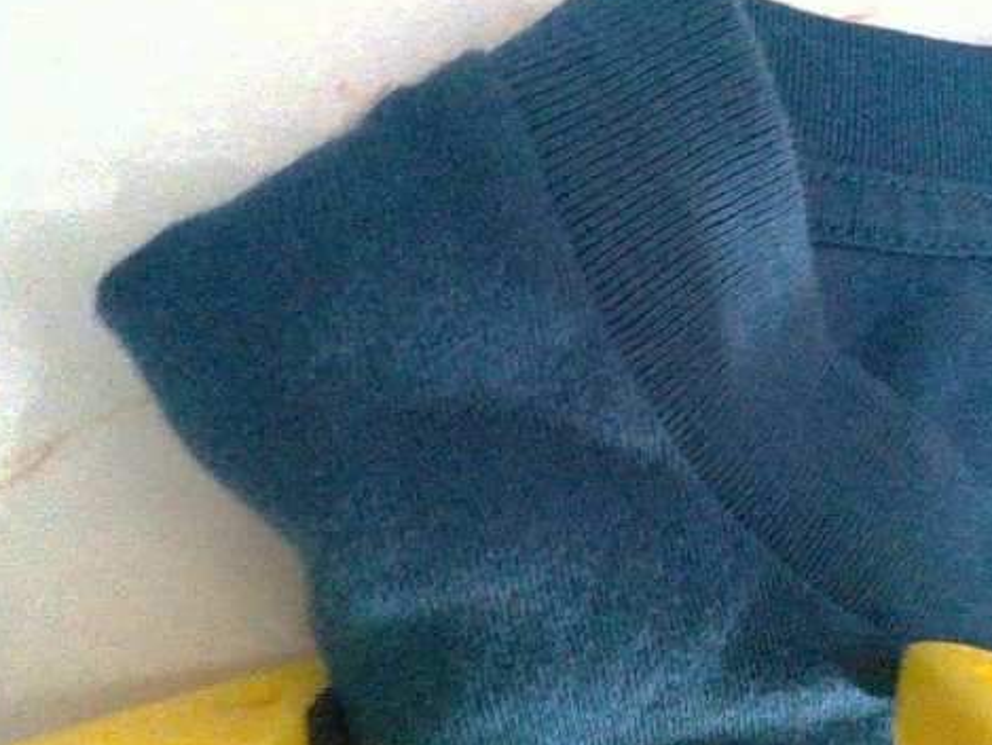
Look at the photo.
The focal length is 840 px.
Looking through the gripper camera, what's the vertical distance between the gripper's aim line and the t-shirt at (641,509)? You need 1.1 inches up.
